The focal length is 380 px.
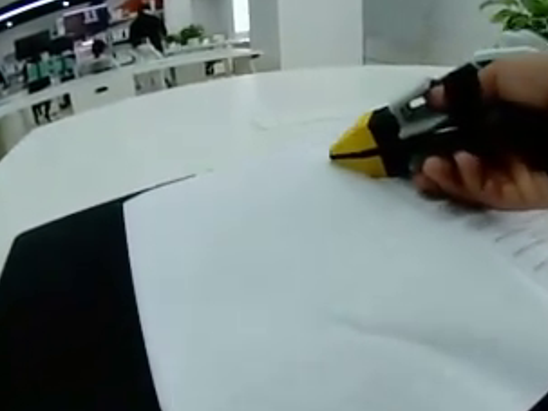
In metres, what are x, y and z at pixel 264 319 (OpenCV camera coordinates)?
(-0.005, 0.053, 0.172)

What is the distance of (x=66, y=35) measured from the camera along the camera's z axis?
399.5cm

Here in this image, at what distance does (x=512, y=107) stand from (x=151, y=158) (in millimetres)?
365

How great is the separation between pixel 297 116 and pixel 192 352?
417 mm

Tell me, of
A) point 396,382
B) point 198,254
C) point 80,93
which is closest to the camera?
point 396,382

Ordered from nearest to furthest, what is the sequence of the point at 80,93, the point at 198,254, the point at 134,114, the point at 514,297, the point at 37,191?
1. the point at 514,297
2. the point at 198,254
3. the point at 37,191
4. the point at 134,114
5. the point at 80,93

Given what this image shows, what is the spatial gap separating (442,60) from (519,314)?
3168mm

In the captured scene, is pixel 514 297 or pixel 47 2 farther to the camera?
pixel 47 2

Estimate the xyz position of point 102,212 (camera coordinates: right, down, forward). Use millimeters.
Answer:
(-149, 1, 308)

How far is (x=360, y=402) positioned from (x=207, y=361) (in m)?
0.068

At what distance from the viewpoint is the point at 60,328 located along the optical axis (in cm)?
18.1

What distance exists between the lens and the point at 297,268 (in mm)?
204

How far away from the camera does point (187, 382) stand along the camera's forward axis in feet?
0.467

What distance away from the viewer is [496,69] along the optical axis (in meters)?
0.198

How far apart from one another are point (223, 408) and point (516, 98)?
228 millimetres

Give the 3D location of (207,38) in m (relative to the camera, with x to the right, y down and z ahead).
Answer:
(-1.001, -2.482, 5.204)

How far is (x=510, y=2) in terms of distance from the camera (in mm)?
731

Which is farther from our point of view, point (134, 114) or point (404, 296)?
point (134, 114)

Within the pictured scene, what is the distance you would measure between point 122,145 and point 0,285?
308mm

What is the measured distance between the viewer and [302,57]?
2.789 meters

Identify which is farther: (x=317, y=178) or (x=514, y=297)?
(x=317, y=178)

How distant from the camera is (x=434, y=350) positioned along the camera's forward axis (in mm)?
140

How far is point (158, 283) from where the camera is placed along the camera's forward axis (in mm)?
207
